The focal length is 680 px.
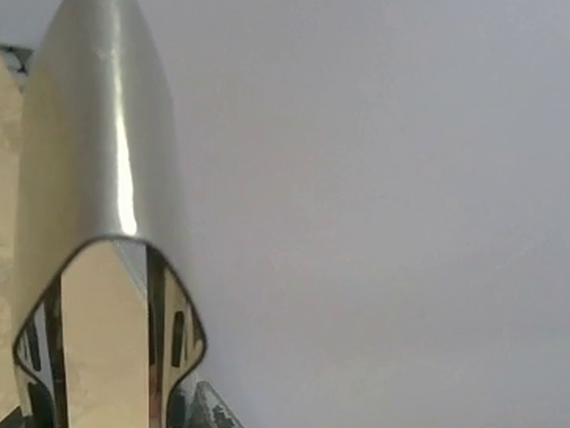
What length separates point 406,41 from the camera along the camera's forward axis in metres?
0.54

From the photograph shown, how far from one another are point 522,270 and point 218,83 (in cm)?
29.5

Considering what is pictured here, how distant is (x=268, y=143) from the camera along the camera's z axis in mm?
589

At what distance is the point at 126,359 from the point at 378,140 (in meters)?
0.26

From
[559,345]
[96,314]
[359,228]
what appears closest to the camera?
[559,345]

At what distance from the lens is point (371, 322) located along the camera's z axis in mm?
541

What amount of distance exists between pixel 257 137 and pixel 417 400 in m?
0.25

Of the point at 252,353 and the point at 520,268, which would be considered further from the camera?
the point at 252,353

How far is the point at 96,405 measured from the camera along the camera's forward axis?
0.45m

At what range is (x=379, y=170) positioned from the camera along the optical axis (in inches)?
21.35

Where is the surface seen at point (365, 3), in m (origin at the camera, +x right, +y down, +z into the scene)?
(0.057, -0.158, 0.551)

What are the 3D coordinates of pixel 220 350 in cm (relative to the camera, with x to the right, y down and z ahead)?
(-5.9, 12.3, 60.2)

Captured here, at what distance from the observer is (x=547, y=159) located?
1.605 ft

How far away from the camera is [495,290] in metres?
0.50

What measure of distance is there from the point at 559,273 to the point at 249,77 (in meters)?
0.29

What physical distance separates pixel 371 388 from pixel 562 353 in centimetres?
13.6

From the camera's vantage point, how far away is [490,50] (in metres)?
0.51

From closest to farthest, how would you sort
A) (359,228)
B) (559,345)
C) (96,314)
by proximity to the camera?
(559,345)
(96,314)
(359,228)

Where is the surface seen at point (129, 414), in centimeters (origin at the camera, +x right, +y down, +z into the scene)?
(-11.2, 14.4, 46.7)

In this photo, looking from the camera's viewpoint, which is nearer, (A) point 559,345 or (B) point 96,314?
(A) point 559,345

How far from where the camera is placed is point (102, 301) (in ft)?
1.75

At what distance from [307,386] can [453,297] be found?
139 millimetres
